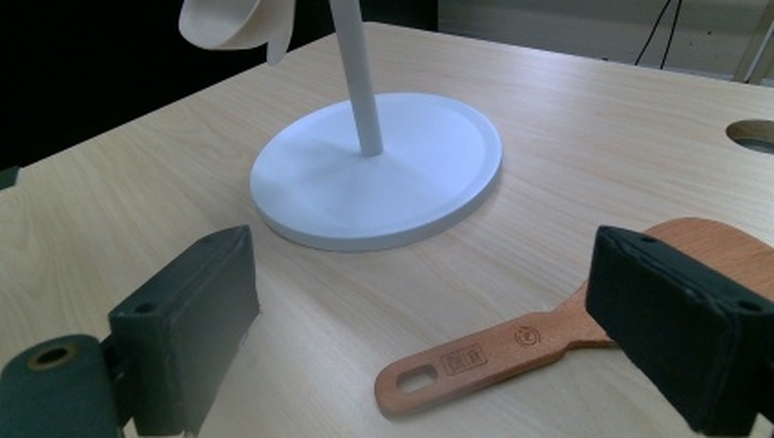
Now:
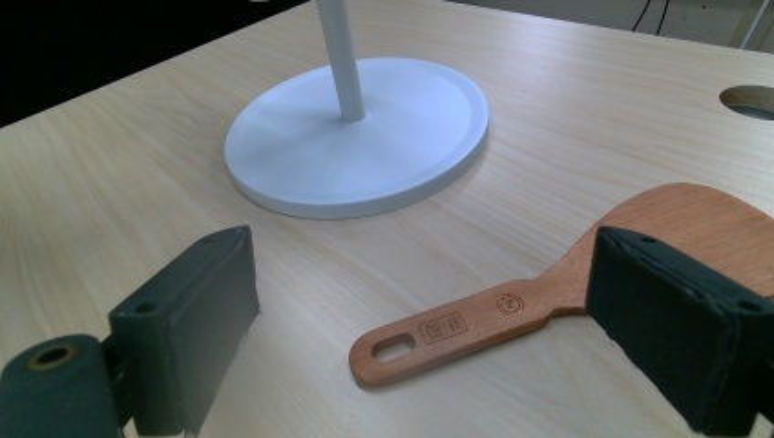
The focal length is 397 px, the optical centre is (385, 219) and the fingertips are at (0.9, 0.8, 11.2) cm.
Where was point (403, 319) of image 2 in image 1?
[426, 350]
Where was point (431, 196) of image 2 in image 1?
[449, 229]
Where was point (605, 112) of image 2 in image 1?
[614, 146]
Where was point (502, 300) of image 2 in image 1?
[520, 332]
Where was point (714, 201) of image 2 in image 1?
[724, 236]
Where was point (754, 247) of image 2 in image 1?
[764, 282]
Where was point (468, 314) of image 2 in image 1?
[487, 346]
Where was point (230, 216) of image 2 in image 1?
[257, 248]
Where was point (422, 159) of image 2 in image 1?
[439, 193]
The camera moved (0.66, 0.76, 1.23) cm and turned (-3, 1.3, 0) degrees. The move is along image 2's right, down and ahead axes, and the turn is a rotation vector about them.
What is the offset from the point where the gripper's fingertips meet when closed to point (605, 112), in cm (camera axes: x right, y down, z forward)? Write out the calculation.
Match in image 1: (614, 146)
Lens distortion: small, but the point shifts too little to triangulate reliably
Depth ≈ 29.3 cm
Right of the camera ≈ 16.4 cm
Down from the camera ≈ -8.0 cm
From the fingertips = (right, down, depth) - fingertips = (16.4, -8.0, 29.3) - (0.9, 0.8, 11.2) = (15.5, -8.8, 18.1) cm
Between the fingers? no
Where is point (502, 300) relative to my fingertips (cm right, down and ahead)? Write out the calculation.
Match in image 1: (520, 332)
Lens distortion: small
With the camera's turn undone = (520, 332) rotated by (3, -1.3, 0) degrees = (508, 309)
Shift in y = 309 - 300 = 9 px, too small to triangulate
Depth ≈ 18.3 cm
Right of the camera = (x - centre x) × depth / focal length = (502 - 385) × 18.3 / 397 = 5.4 cm
Down from the camera = (y - centre y) × depth / focal length = (300 - 219) × 18.3 / 397 = 3.7 cm
From the fingertips = (right, down, depth) - fingertips = (5.4, 3.7, 18.3) - (0.9, 0.8, 11.2) = (4.5, 2.9, 7.1) cm
Between the fingers? no
